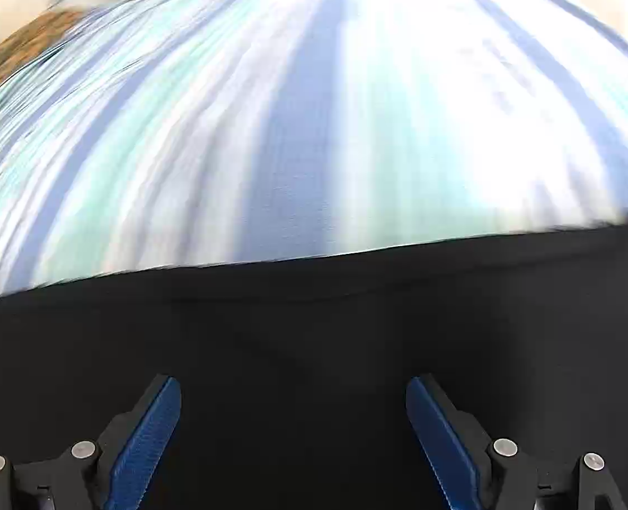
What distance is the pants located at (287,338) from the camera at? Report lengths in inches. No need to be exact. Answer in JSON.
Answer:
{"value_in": 5}
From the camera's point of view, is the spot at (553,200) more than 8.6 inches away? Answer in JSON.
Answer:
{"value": false}
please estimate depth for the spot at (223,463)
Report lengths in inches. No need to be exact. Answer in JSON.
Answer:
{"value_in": 4}
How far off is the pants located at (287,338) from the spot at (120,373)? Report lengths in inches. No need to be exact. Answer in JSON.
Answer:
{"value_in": 3}
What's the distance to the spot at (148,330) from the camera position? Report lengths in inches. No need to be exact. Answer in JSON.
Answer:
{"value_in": 5}
